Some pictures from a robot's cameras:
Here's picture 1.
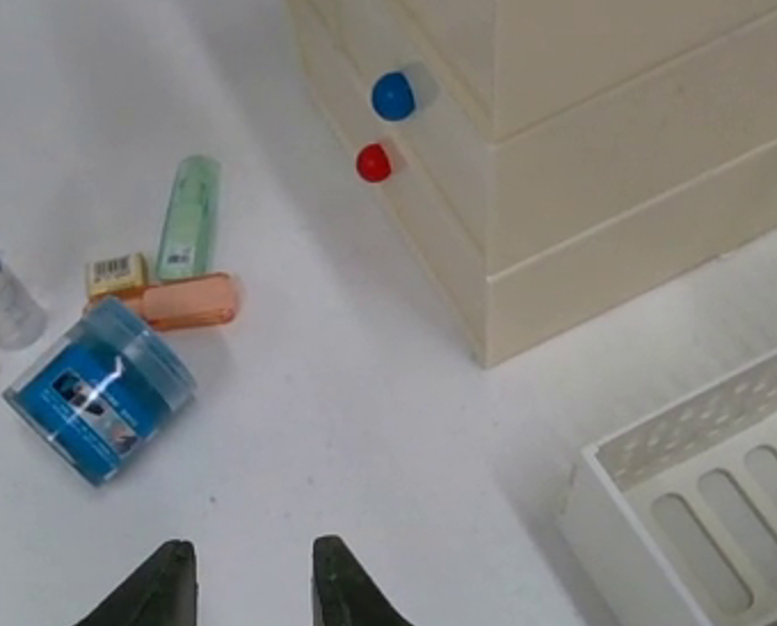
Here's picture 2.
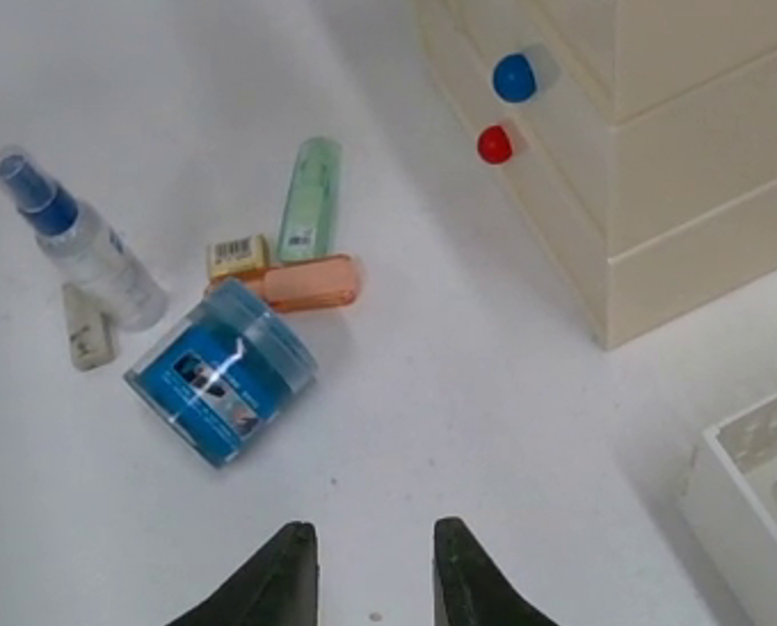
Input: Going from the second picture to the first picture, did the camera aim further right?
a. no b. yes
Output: b. yes
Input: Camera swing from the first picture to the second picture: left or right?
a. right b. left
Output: b. left
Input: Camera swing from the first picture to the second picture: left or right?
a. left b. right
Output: a. left
